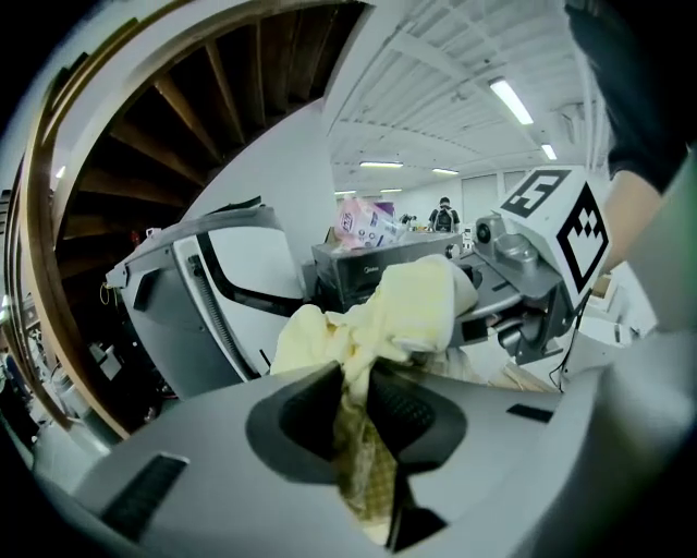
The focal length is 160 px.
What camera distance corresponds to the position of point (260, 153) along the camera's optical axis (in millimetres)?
1276

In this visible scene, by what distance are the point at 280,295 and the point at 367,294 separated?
1.007ft

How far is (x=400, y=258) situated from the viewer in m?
0.51

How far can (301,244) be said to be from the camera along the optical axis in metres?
1.79

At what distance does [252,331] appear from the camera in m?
0.50

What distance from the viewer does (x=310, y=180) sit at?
1.62 m

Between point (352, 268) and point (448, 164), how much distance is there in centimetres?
522.7

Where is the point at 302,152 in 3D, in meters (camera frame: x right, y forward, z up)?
(-0.489, 1.468, 1.393)

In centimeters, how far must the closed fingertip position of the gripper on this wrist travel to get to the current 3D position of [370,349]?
1.6

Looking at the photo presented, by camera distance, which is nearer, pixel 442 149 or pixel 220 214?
pixel 220 214

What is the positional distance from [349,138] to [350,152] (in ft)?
1.95

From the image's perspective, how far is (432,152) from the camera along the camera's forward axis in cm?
294.9

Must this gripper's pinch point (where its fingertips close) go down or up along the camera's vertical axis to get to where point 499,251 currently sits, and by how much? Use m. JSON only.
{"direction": "up", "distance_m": 0.078}

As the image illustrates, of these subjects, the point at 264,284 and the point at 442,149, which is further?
the point at 442,149

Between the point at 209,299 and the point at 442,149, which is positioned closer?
the point at 209,299

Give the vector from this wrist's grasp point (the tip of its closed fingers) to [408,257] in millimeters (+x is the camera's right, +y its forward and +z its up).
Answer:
(196, 414, 131)

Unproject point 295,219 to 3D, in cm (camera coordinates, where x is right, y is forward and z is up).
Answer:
(-56.4, 167.6, 66.8)

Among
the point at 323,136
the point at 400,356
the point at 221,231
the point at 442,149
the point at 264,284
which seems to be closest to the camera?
the point at 400,356

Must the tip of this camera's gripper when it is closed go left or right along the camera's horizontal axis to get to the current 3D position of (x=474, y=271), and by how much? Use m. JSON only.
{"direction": "right", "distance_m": 0.105}

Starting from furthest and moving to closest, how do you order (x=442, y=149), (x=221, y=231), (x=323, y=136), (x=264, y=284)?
(x=442, y=149) → (x=323, y=136) → (x=264, y=284) → (x=221, y=231)

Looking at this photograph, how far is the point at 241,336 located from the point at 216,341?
8.6 cm

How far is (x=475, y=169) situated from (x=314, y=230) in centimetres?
519.2

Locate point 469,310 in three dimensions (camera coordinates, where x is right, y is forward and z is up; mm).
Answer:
(82, 95, -20)

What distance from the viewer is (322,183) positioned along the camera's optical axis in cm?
170.7

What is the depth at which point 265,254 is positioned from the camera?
510mm

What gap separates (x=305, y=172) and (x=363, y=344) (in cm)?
196.5

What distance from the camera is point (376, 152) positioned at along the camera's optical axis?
307.7cm
